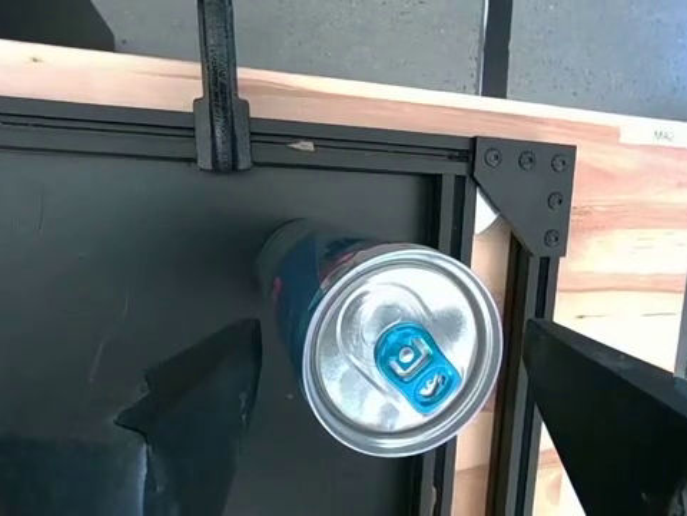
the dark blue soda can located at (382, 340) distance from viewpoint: 10.7 centimetres
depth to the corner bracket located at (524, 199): 23.6 centimetres
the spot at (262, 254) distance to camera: 21.6 centimetres
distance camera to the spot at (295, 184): 23.0 centimetres
